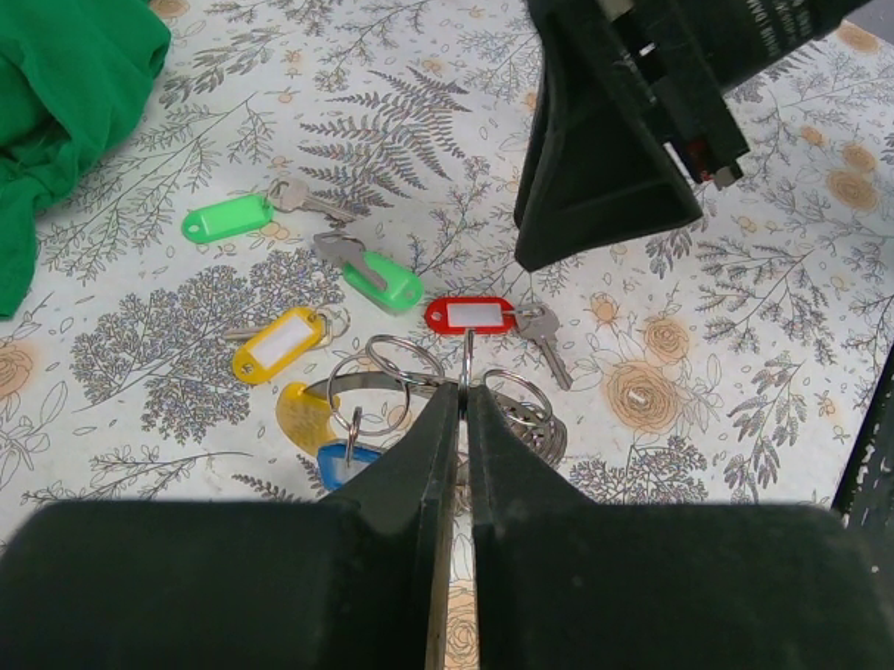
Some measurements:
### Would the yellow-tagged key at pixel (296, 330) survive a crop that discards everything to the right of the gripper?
yes

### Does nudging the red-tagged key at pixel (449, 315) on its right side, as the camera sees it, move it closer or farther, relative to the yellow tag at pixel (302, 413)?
closer

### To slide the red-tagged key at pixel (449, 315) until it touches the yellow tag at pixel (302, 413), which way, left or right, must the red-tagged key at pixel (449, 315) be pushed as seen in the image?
left

